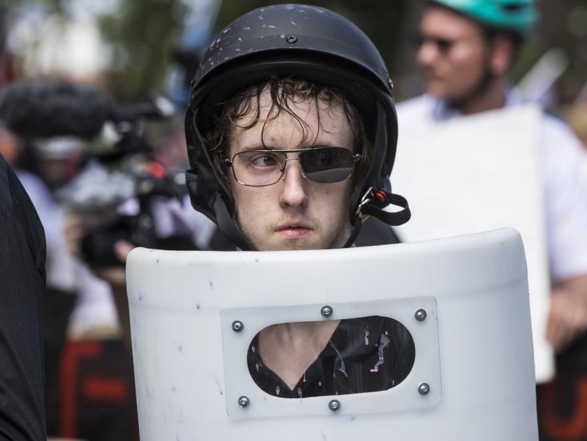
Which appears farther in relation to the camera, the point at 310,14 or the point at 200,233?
the point at 200,233

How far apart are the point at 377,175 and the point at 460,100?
3944mm

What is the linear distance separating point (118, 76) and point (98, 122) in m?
39.3

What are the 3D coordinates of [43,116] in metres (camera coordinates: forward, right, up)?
(8.40, -1.12, 0.46)

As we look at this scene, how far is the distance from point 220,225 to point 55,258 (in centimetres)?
645

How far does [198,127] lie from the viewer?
14.8 feet

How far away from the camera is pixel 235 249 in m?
4.77

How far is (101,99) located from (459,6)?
5.55 ft

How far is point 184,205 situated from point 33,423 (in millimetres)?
2851

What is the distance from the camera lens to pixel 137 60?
40.8 metres

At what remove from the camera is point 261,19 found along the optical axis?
4250 mm

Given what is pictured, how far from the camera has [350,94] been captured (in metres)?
4.32

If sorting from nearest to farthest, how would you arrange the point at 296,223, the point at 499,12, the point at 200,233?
the point at 296,223, the point at 200,233, the point at 499,12

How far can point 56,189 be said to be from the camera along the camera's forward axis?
10984 mm

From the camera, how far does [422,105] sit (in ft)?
27.8

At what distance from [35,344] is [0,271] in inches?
7.1

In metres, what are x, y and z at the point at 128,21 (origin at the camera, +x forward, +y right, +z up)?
(36.39, -3.20, 3.84)

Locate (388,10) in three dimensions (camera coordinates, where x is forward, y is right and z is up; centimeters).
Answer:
(2737, 138, 305)

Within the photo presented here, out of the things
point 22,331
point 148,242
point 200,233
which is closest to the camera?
point 22,331

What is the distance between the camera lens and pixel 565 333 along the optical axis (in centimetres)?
764

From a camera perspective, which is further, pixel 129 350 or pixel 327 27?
pixel 129 350

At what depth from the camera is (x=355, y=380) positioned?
3218 mm

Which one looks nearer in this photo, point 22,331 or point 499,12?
point 22,331
